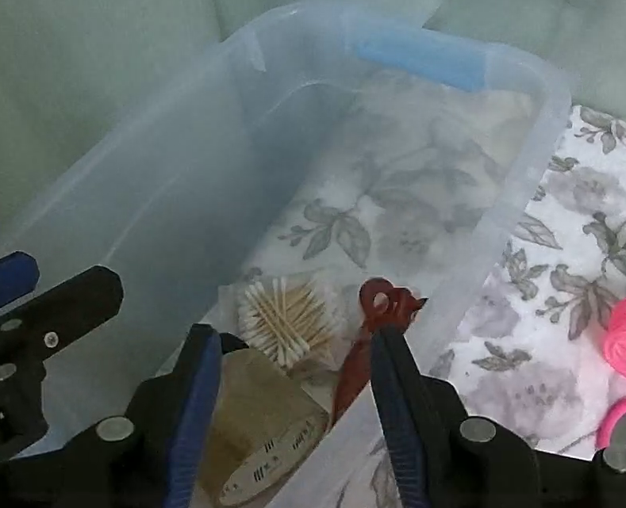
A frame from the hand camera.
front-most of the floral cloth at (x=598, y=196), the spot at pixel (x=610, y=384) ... the spot at pixel (x=610, y=384)
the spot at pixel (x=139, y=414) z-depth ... 8.7 cm
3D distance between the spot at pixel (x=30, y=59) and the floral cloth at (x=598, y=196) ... 43.9 cm
